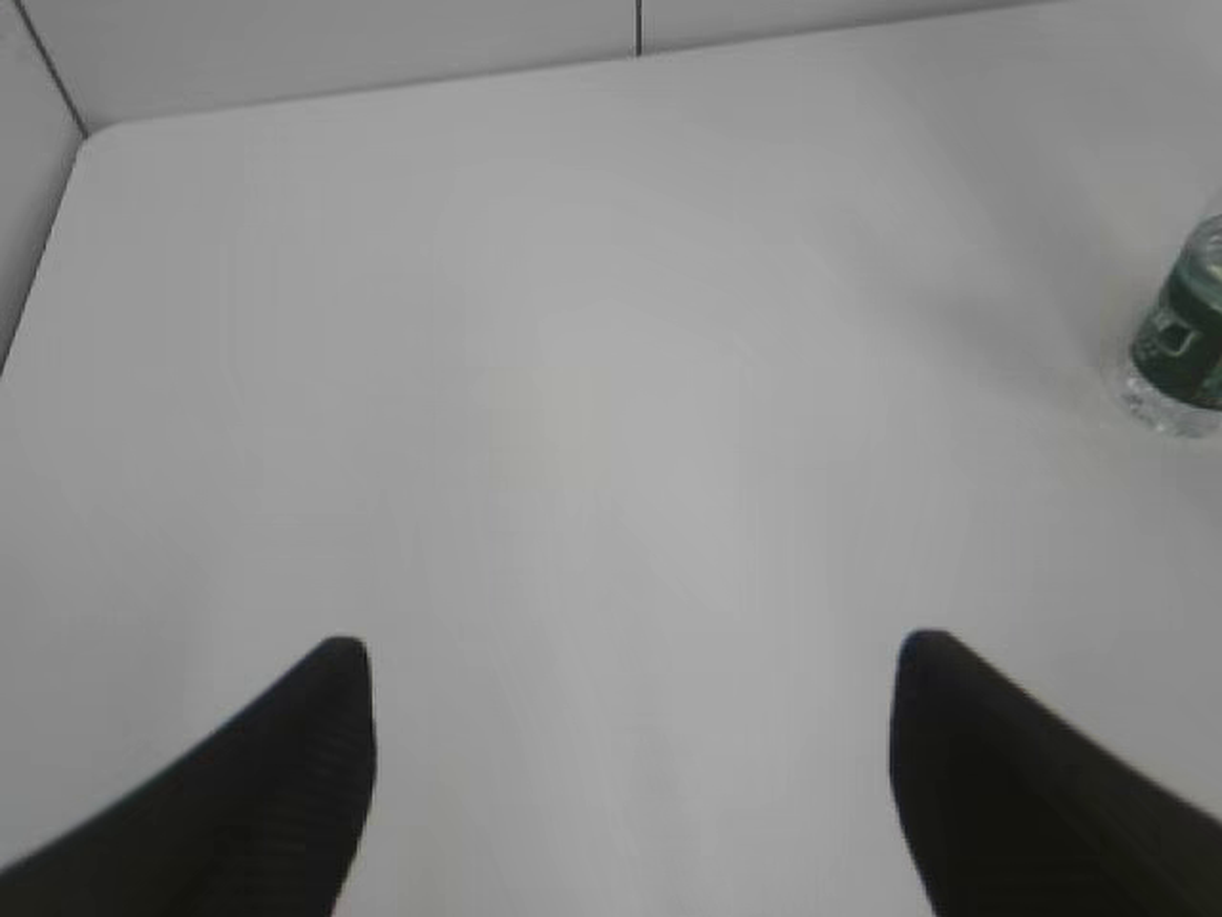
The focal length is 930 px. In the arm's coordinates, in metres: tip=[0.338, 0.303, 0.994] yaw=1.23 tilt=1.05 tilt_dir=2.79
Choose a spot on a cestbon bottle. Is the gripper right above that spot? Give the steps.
Cestbon bottle: at (1179, 344)
Where the gripper would land: below the image
Error right in the image ≈ 0.237 m
Error up in the image ≈ 0.237 m
Image right, in the arm's axes = (cos(yaw), sin(yaw)) = (cos(1.23), sin(1.23)) = (0.334, 0.942)
Image up, in the arm's axes = (-sin(yaw), cos(yaw)) = (-0.942, 0.334)
Move = error right × image right + error up × image up = 0.237 × (0.334, 0.942) + 0.237 × (-0.942, 0.334) = (-0.144, 0.302) m
Target = tip + move = (0.338, 0.303) + (-0.144, 0.302) = (0.194, 0.605) m
Distance to move = √((-0.144)² + 0.302²) = 0.335 m
Lined up (within 0.02 m)? 0.335 ≥ 0.02, so no
